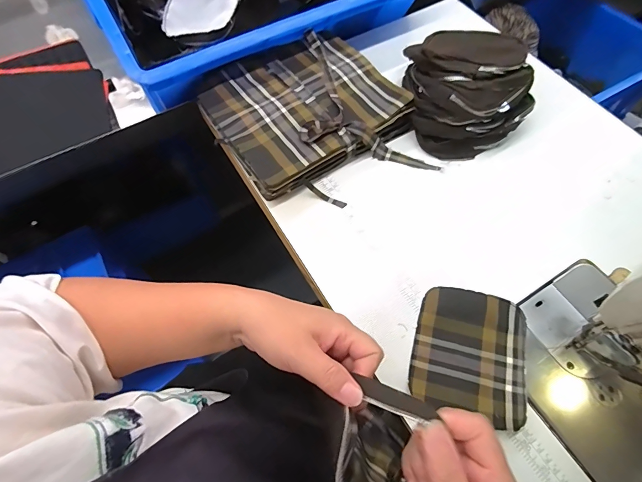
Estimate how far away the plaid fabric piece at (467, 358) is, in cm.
39.0
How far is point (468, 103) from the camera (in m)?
0.473
